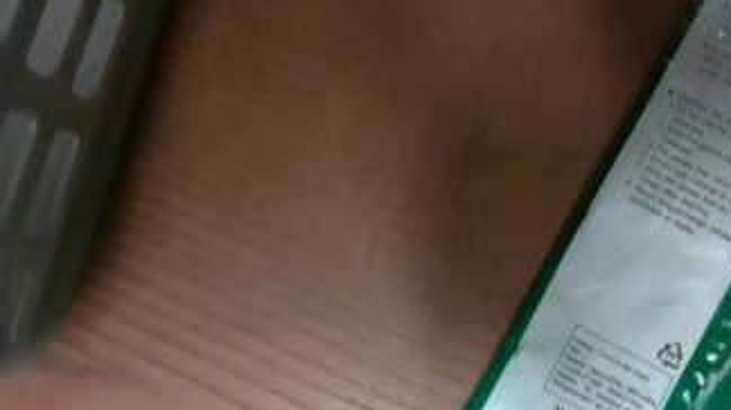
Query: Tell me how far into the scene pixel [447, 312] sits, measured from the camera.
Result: around 23.5 cm
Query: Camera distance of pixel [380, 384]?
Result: around 23.5 cm
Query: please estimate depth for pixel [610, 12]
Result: around 23.9 cm
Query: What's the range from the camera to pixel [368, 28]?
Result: around 25.1 cm
